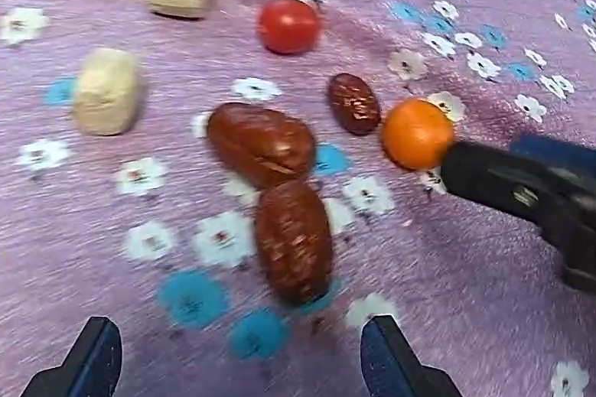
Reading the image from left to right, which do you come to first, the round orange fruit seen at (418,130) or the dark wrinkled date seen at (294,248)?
the dark wrinkled date
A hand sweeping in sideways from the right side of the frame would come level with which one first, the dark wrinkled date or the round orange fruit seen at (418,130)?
the round orange fruit
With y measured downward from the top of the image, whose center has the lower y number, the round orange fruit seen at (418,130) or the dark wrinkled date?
the round orange fruit
